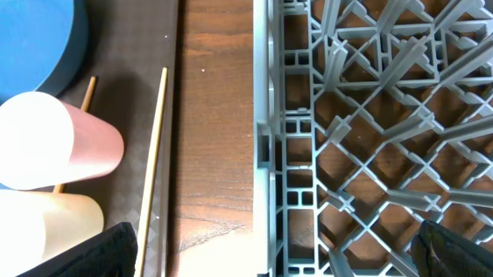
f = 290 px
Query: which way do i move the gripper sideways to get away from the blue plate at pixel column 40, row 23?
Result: right
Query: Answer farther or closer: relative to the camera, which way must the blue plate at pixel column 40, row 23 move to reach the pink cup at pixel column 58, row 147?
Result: closer
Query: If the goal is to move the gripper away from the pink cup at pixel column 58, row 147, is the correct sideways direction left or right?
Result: right
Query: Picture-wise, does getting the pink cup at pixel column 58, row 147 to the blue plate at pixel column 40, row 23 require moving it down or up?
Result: up
